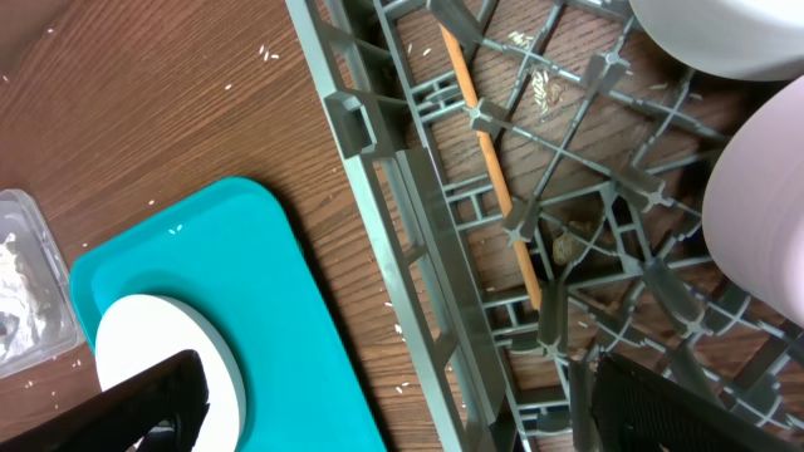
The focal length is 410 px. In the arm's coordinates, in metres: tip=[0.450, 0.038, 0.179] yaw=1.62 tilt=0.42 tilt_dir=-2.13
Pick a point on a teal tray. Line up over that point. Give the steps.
Teal tray: at (228, 265)
Spot straight below the gripper: (498, 227)
Gap right in the picture ~ -0.230 m
Gap up in the picture ~ -0.052 m
Picture right, in the arm's axes = (cos(yaw), sin(yaw)) = (cos(1.62), sin(1.62)) = (-0.049, 0.999)
Picture up, in the arm's axes = (-sin(yaw), cos(yaw)) = (-0.999, -0.049)
Move = gap right * picture right + gap up * picture up = -0.230 * (-0.049, 0.999) + (-0.052) * (-0.999, -0.049) = (0.063, -0.227) m
New position = tip + move = (0.450, 0.038) + (0.063, -0.227) = (0.513, -0.189) m
Length of the move = sqrt(0.063**2 + (-0.227)**2) = 0.236 m
Already lined up (within 0.02 m)? 0.236 >= 0.02, so no
